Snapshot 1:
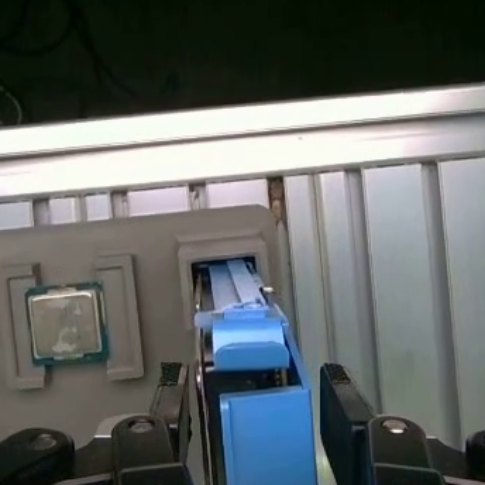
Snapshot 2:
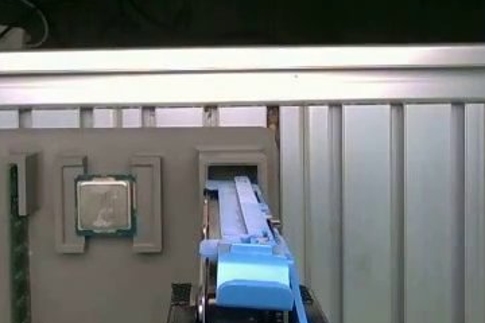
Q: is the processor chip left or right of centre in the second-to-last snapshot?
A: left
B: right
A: A
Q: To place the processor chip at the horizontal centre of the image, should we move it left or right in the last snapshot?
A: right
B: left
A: A
